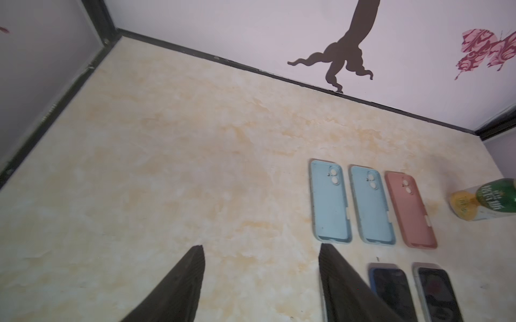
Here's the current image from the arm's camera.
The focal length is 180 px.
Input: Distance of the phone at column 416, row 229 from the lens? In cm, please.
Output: ~37.5 centimetres
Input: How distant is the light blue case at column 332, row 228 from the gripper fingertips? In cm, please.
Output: ~28.8 centimetres
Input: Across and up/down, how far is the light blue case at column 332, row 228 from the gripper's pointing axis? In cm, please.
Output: right: 13.5 centimetres, down: 18.1 centimetres
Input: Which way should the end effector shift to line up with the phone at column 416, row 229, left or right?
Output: right
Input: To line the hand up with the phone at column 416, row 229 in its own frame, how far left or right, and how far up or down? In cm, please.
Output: right: 32.6 centimetres, down: 21.3 centimetres
